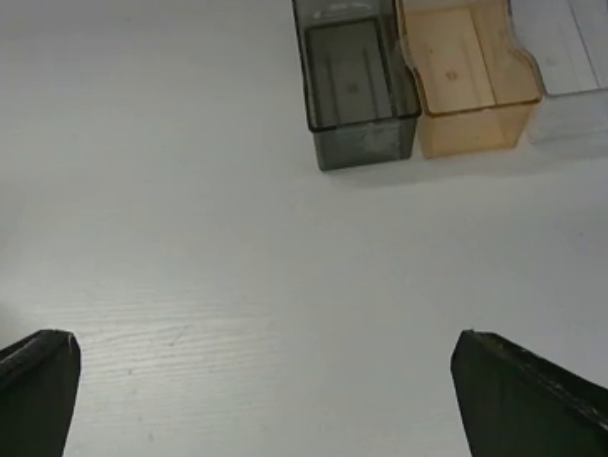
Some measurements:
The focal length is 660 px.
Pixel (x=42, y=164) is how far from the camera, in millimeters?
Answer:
~551 mm.
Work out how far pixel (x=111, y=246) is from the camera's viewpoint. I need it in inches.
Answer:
~20.2 in.
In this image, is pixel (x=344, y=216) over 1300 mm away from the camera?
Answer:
No.
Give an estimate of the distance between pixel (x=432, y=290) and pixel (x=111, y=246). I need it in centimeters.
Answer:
~24.8 cm.
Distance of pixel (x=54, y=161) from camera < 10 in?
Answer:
No.
